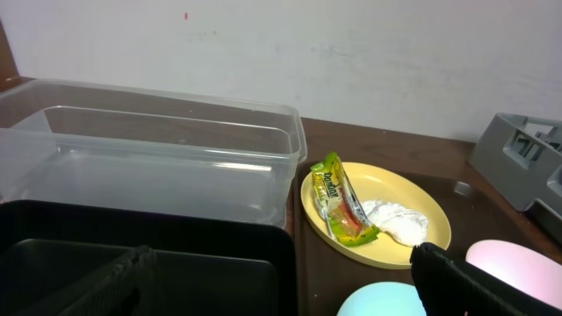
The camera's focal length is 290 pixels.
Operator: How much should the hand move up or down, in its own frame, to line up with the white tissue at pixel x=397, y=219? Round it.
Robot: 14 cm down
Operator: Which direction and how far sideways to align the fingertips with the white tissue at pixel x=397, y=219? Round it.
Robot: 13 cm to the right
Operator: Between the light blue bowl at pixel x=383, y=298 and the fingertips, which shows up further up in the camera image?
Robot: the fingertips
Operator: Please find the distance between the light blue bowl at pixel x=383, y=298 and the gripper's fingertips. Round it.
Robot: 18 cm
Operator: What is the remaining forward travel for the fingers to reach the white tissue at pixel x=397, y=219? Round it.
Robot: 19 cm
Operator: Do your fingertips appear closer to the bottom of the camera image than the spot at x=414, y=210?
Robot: yes
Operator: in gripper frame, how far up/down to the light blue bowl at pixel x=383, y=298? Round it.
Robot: 13 cm down
